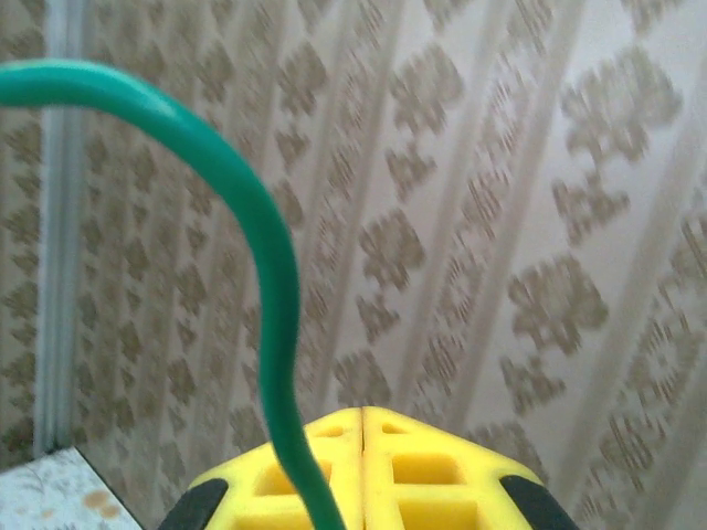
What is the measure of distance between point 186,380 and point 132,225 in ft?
0.806

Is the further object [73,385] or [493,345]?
[73,385]

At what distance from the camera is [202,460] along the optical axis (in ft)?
1.917

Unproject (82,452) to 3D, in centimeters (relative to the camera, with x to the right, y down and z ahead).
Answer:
(-52.5, 35.9, 81.6)

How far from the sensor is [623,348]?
283 mm

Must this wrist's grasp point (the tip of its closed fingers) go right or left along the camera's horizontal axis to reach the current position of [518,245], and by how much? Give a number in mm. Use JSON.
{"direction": "right", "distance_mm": 119}

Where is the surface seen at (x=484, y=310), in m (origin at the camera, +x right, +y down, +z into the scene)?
(0.100, 0.036, 0.337)

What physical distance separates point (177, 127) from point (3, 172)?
2.777ft

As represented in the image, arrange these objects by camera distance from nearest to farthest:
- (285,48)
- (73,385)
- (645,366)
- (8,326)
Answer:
(645,366) → (285,48) → (8,326) → (73,385)

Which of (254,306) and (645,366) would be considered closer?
(645,366)

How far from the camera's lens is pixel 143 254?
0.631m

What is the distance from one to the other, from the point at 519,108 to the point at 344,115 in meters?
0.161

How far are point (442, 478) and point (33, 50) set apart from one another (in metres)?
0.861

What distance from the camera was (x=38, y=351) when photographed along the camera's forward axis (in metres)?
0.790

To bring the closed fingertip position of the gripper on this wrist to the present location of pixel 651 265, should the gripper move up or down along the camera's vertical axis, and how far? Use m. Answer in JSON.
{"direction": "up", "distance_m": 0.035}

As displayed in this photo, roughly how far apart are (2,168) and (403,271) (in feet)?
2.252

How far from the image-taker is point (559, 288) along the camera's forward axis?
0.304 m

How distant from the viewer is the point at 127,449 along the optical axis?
709 millimetres

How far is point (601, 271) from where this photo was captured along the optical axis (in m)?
0.288

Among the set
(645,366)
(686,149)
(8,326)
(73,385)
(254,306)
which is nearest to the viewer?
(686,149)

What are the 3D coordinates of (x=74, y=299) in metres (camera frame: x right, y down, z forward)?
(-0.514, 0.064, 0.778)

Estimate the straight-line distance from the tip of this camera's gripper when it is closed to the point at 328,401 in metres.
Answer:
0.364

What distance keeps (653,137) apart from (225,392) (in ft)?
1.658

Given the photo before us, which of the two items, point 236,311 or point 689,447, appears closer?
point 689,447

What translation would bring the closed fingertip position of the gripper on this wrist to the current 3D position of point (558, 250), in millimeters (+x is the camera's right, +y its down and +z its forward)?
(141, -46, 209)

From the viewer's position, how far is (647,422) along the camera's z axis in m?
0.279

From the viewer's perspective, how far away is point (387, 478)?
63mm
